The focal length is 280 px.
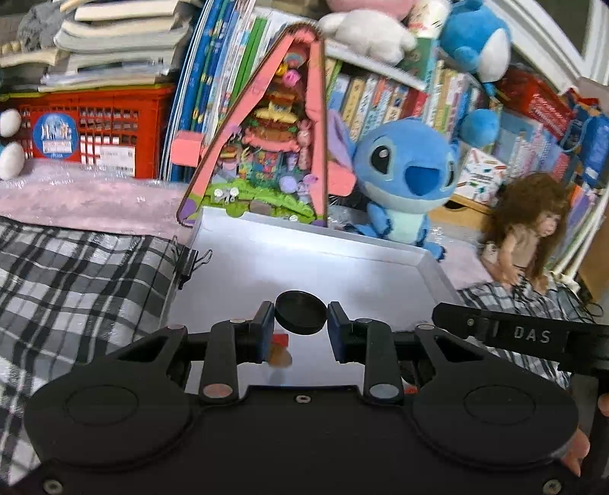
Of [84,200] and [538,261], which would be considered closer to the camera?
[84,200]

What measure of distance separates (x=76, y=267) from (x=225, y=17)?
328 millimetres

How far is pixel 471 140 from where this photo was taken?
0.43 m

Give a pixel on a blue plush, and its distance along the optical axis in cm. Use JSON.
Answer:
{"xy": [404, 171], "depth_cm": 31.2}

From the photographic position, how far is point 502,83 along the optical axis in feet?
1.49

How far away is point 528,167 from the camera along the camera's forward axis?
1.500ft

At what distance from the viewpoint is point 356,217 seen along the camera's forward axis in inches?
16.72

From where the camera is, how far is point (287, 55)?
0.752 ft

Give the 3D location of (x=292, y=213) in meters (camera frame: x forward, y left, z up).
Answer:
(0.337, 0.012, 0.031)

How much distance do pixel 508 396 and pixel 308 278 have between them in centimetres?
24.9

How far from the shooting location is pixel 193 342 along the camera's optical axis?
0.286 feet

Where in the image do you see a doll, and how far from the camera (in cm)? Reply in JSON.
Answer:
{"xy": [529, 229], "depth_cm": 41.5}

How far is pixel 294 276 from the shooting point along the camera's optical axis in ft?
0.94

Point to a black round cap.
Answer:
(301, 313)

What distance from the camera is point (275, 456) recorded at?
0.04 meters

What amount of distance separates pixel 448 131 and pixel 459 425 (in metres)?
0.54

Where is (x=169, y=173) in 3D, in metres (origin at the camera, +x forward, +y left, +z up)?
(0.364, 0.188, 0.094)

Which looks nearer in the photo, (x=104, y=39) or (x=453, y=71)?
(x=104, y=39)

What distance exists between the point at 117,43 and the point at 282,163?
0.883ft

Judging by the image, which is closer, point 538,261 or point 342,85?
point 342,85

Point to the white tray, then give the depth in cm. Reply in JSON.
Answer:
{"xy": [426, 263], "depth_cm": 36.0}

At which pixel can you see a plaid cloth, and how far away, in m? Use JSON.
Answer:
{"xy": [76, 274], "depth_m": 0.199}
